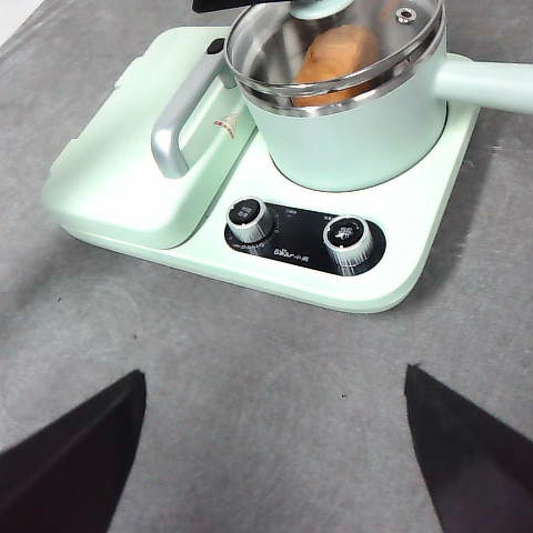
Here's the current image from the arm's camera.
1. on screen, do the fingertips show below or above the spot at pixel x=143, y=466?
Above.
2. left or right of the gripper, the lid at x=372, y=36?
Right.
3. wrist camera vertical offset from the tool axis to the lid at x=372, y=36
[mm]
95 mm up.
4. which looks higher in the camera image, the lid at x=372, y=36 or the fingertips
The lid at x=372, y=36.
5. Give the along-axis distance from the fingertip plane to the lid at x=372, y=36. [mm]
290 mm.
